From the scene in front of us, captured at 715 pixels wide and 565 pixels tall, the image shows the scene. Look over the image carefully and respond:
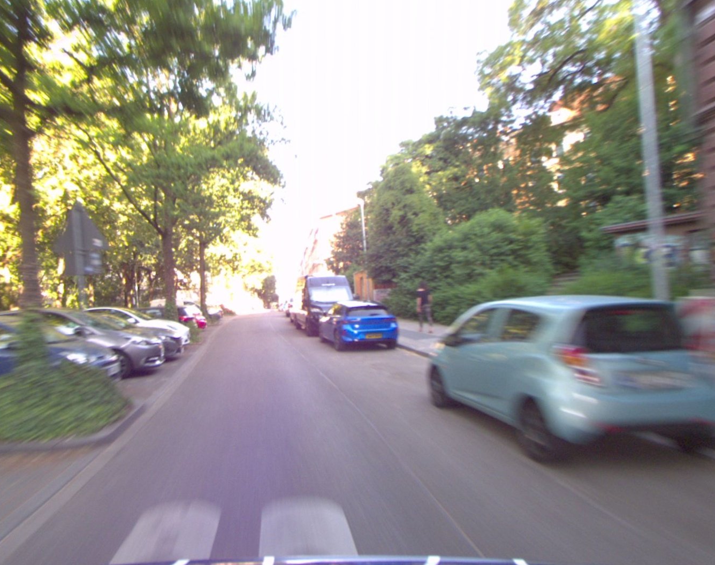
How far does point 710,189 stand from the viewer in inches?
389

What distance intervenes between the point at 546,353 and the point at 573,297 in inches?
363

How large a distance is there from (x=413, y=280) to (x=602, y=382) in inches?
817

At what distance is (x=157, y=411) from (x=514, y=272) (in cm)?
1324

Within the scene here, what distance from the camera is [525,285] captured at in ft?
56.8

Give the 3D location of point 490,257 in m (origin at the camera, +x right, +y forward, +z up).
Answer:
(4.88, 20.18, 0.91)

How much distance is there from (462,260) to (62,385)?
50.8 ft

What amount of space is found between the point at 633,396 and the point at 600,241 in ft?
60.7

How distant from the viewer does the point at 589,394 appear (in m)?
4.42

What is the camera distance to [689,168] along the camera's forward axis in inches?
853

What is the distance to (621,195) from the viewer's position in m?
22.7

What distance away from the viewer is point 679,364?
15.6ft

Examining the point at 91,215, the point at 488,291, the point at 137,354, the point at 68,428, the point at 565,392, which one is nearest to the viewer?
the point at 565,392

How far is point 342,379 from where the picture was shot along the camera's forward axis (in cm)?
1032

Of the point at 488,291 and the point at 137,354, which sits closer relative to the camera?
the point at 137,354

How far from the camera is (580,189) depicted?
2414cm

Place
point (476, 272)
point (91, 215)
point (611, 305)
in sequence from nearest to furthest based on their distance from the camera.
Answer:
point (611, 305), point (476, 272), point (91, 215)

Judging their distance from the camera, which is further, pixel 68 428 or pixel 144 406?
pixel 144 406

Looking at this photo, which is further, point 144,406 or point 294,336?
point 294,336

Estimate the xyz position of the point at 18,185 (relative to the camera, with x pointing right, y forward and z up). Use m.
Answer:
(-4.26, 5.54, 1.23)

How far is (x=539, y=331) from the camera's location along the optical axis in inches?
194

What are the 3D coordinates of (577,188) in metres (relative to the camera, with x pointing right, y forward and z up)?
(9.41, 24.23, 4.10)

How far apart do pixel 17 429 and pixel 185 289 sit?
65.1m
